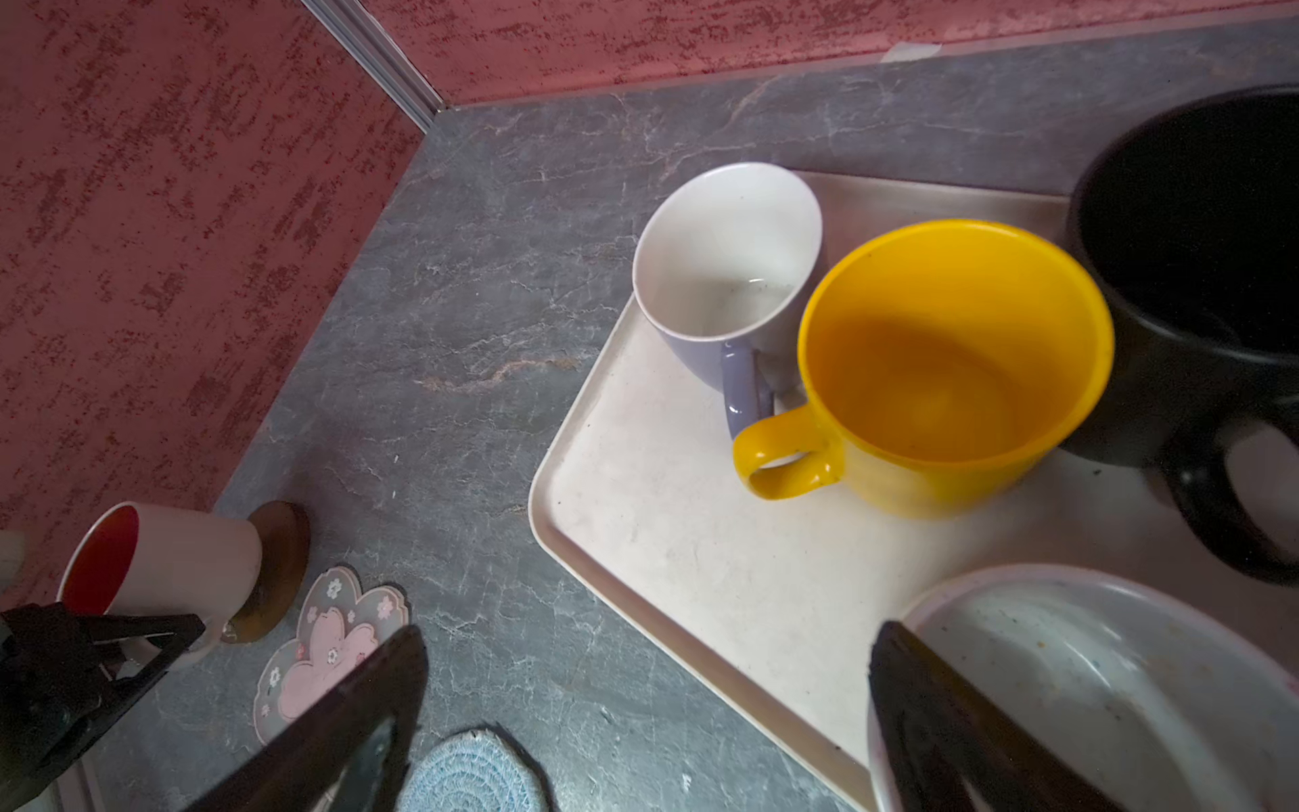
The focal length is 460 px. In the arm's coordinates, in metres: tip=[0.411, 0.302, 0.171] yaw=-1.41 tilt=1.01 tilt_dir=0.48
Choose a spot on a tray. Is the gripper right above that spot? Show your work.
Tray: pixel (760, 587)
Going straight down, the gripper lands at: (779, 646)
Offset right in the image ~ -0.005 m
Offset up in the image ~ 0.024 m
Image right, in the arm's axes = (cos(yaw), sin(yaw)) = (cos(-1.41), sin(-1.41)) = (0.160, -0.987)
Image up, in the arm's axes = (-sin(yaw), cos(yaw)) = (0.987, 0.160)
Move = offset right * image right + offset up * image up = -0.005 * (0.160, -0.987) + 0.024 * (0.987, 0.160) = (0.023, 0.009) m
Target = tip + move = (0.411, 0.302) + (0.023, 0.009) = (0.434, 0.311) m
Distance to move = sqrt(0.023**2 + 0.009**2) = 0.025 m
Lined up (within 0.02 m)? 0.025 >= 0.02, so no
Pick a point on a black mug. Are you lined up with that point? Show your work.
Black mug: pixel (1179, 410)
Going straight down, the gripper lands at: (779, 646)
Offset right in the image ~ 0.139 m
Offset up in the image ~ 0.058 m
Image right, in the arm's axes = (cos(yaw), sin(yaw)) = (cos(-1.41), sin(-1.41)) = (0.160, -0.987)
Image up, in the arm's axes = (-sin(yaw), cos(yaw)) = (0.987, 0.160)
Move = offset right * image right + offset up * image up = 0.139 * (0.160, -0.987) + 0.058 * (0.987, 0.160) = (0.079, -0.128) m
Target = tip + move = (0.411, 0.302) + (0.079, -0.128) = (0.490, 0.174) m
Distance to move = sqrt(0.079**2 + (-0.128)**2) = 0.150 m
Lined up (within 0.02 m)? 0.150 >= 0.02, so no
